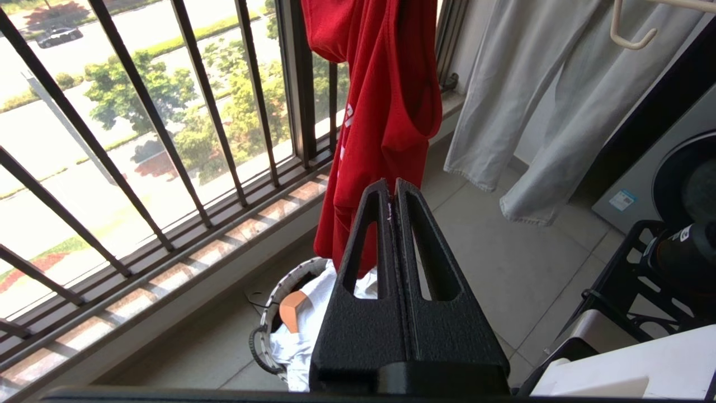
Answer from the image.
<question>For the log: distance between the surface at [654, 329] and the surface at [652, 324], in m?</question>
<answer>0.009 m</answer>
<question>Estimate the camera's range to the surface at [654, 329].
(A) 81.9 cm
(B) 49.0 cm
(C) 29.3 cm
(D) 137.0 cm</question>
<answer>(B)</answer>
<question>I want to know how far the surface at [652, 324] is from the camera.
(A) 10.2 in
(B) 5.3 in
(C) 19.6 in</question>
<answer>(C)</answer>
